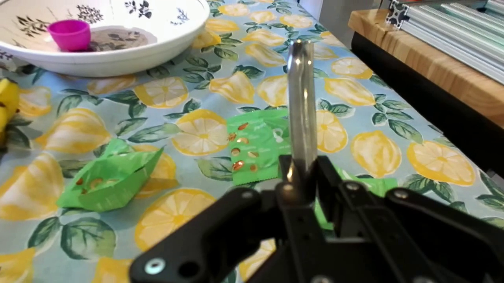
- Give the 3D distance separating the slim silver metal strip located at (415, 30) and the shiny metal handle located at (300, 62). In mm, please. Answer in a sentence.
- The distance of the slim silver metal strip located at (415, 30) from the shiny metal handle located at (300, 62) is about 431 millimetres.
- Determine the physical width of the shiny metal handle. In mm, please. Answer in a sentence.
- The physical width of the shiny metal handle comes out to 15 millimetres.
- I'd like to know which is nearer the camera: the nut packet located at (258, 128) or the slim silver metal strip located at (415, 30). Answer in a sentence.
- Of the slim silver metal strip located at (415, 30) and the nut packet located at (258, 128), the one nearer the lens is the nut packet.
